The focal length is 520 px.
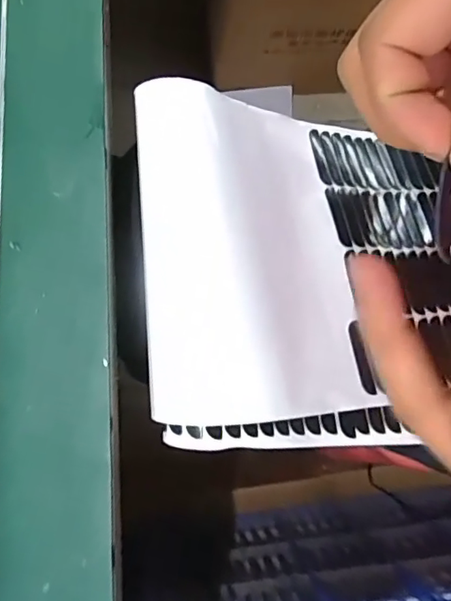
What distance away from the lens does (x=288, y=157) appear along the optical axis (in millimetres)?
300

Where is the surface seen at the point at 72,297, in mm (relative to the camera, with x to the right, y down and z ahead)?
(-73, -2, 241)

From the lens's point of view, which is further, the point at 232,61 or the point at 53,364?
the point at 232,61

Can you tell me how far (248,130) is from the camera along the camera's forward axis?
0.908 feet

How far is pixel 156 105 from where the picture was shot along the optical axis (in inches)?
9.91

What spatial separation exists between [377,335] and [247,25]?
2.809ft

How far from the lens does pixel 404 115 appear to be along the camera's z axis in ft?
0.524

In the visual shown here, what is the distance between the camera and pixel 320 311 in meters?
0.280

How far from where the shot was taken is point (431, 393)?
17.3 cm

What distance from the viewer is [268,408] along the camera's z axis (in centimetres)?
25.3

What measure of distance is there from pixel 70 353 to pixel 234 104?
159mm

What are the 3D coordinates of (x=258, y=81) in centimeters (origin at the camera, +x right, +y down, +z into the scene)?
(6.3, -42.3, 94.6)

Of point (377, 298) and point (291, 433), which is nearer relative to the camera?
point (377, 298)

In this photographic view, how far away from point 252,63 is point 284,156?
72.3 centimetres

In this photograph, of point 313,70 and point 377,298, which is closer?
point 377,298

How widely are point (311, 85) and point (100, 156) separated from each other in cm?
83.7

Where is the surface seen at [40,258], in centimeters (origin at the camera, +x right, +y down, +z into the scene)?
(-8.8, -2.1, 23.6)

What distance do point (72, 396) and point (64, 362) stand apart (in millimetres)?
15

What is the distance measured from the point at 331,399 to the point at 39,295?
150 millimetres

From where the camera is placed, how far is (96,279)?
9.58 inches

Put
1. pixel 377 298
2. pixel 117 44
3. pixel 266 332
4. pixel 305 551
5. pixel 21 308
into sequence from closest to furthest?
pixel 377 298, pixel 21 308, pixel 266 332, pixel 305 551, pixel 117 44

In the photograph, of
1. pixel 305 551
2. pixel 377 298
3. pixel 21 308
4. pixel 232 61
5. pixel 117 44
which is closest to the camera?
pixel 377 298

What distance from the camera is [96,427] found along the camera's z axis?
0.235 meters
